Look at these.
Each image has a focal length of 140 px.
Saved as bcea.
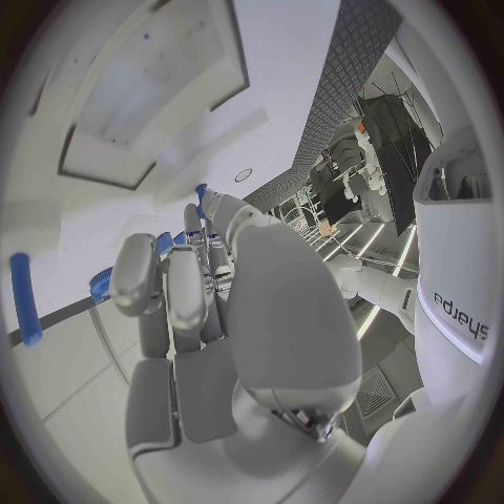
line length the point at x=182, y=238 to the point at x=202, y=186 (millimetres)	107
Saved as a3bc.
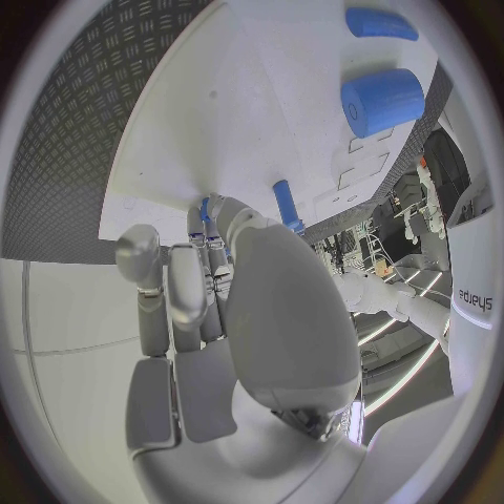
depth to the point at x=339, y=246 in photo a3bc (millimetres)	769
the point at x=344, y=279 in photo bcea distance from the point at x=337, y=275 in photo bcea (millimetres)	34
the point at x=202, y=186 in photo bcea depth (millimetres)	120
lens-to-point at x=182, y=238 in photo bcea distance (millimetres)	203
